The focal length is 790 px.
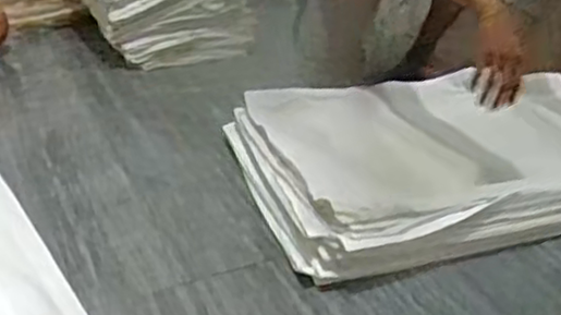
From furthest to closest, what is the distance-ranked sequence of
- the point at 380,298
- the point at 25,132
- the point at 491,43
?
the point at 25,132
the point at 491,43
the point at 380,298

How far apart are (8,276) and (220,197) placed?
408mm

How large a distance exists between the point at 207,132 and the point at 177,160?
0.145 m

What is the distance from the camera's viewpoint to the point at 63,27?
94.21 inches

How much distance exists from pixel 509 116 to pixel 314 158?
0.479 metres

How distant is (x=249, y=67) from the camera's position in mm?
2157

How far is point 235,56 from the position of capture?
2.115 meters

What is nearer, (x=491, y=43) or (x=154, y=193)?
(x=491, y=43)

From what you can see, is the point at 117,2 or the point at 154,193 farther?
the point at 117,2

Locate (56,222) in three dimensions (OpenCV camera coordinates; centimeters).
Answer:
(-38.7, 11.4, 140.1)

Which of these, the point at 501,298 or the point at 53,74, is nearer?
the point at 501,298

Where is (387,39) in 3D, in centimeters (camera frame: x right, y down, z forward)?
(24.4, -26.8, 179.8)

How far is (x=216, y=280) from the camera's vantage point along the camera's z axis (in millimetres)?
1220

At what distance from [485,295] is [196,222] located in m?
0.518

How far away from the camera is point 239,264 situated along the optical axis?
4.119 ft

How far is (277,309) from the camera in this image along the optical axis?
1155 millimetres

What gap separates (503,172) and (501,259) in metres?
0.267

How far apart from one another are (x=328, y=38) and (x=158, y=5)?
0.527 meters

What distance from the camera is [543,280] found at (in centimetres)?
118.9

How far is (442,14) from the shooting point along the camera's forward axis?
1796 millimetres

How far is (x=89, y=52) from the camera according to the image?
90.52 inches

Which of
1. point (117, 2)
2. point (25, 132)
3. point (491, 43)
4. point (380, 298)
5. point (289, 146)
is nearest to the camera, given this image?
point (380, 298)

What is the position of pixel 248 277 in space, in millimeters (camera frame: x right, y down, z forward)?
(-49, 186, 1221)
